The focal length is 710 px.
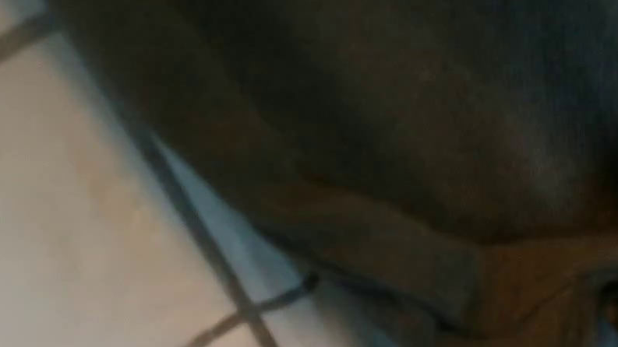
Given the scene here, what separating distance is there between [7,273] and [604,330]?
9.7 centimetres

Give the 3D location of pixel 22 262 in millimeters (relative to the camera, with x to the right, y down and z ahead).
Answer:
(-40, 12, 96)

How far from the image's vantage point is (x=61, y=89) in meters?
0.093

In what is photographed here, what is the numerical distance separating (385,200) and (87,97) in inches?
1.83

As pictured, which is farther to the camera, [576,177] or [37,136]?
[576,177]

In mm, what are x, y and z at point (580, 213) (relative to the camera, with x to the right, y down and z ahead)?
(45, 7, 120)

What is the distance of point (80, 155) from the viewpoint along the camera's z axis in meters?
0.095

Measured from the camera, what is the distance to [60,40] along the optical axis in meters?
0.091

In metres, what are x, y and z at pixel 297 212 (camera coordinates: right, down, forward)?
(-0.002, 0.006, 0.105)

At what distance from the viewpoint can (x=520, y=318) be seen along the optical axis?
116 mm

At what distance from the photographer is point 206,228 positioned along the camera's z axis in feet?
0.346

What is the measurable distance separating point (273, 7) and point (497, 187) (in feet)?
0.150

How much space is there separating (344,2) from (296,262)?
1.55 inches

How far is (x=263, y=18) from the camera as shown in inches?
3.88

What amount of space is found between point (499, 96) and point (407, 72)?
0.053 feet

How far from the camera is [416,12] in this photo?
0.105 m

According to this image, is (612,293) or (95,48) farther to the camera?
(612,293)

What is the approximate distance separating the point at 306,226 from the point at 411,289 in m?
0.020

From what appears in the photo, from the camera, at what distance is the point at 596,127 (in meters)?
0.116

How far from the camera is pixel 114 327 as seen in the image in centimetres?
10.4
